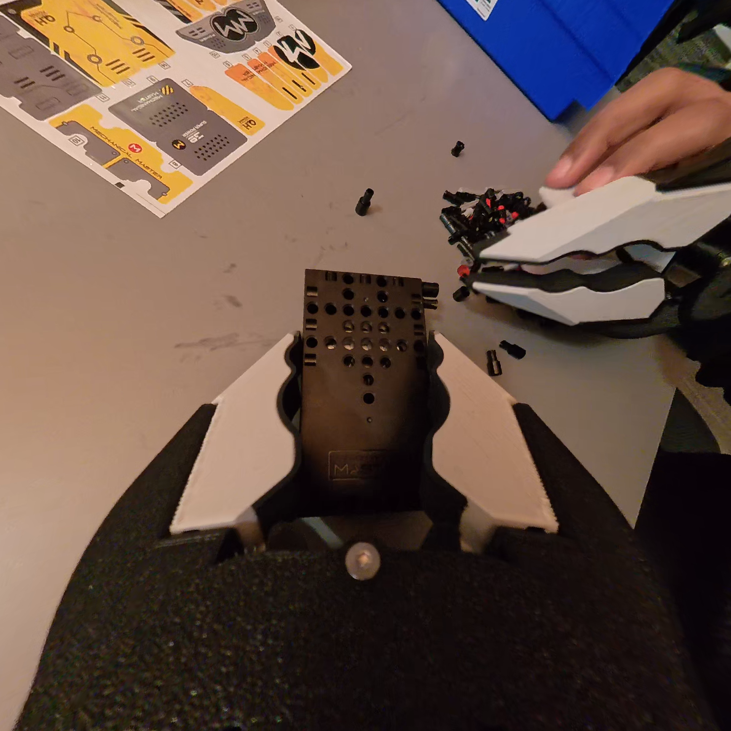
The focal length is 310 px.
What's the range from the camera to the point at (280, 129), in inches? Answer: 7.4 in
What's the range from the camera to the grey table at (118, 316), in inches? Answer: 5.1 in
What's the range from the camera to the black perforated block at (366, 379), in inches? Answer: 5.3 in
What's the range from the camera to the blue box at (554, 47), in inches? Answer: 10.9 in
